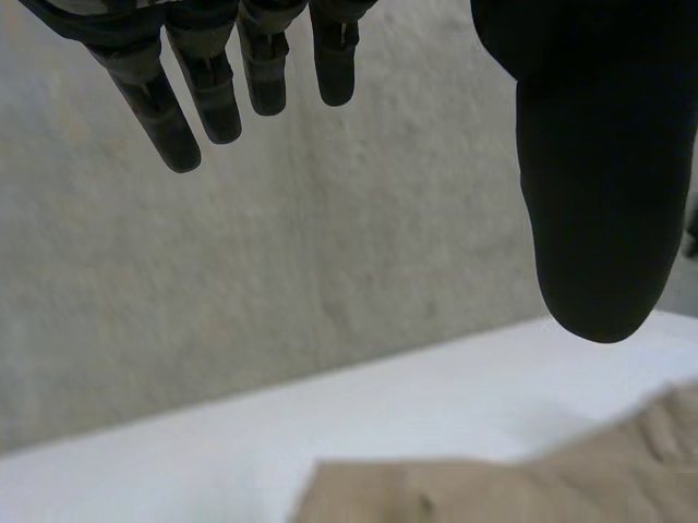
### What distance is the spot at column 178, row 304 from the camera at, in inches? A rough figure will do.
Roughly 25 in.

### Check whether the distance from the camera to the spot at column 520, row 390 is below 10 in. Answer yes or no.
No

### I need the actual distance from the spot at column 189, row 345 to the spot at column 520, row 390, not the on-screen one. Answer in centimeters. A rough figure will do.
My estimate is 49 cm.

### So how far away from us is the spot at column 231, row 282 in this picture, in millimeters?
About 667 mm from the camera.

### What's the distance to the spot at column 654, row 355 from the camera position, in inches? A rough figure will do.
About 26 in.

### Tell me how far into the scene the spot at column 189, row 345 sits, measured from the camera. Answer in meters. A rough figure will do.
That's 0.66 m.

